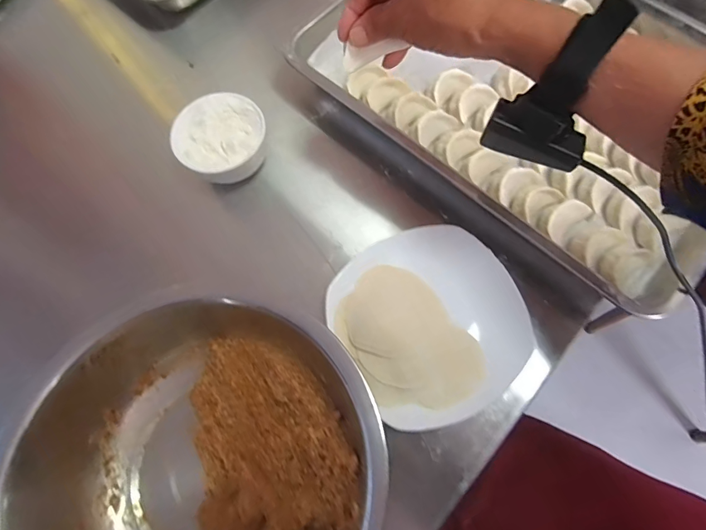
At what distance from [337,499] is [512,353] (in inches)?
7.87

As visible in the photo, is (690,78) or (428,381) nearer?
(690,78)

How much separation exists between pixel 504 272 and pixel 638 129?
0.601 ft

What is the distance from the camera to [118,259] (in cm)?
102.4

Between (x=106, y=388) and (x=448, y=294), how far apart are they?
1.044 feet

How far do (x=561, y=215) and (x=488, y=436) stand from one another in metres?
0.226

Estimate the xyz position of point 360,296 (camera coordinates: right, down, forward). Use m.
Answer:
(0.009, 0.031, 0.401)

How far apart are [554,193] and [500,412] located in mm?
232

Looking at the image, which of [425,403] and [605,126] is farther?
[425,403]

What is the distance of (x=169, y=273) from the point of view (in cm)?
108.5

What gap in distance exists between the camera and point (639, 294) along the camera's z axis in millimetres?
385

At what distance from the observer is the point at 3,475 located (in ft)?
1.063

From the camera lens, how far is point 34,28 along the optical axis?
69.0 centimetres

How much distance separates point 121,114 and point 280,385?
80.0 centimetres

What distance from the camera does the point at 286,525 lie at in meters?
0.332

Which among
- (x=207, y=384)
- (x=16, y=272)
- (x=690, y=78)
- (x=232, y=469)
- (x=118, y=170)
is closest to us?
(x=690, y=78)

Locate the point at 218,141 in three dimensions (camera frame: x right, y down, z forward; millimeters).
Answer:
(-142, -132, 454)

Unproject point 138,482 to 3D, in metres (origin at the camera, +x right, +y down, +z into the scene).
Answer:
(-0.193, 0.197, 0.390)

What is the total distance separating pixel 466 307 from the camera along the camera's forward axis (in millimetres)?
397

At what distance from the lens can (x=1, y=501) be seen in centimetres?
32.2

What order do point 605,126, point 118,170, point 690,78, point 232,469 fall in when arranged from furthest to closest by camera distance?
point 118,170
point 232,469
point 605,126
point 690,78

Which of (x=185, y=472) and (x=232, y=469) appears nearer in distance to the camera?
(x=232, y=469)

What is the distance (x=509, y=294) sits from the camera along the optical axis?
1.282ft
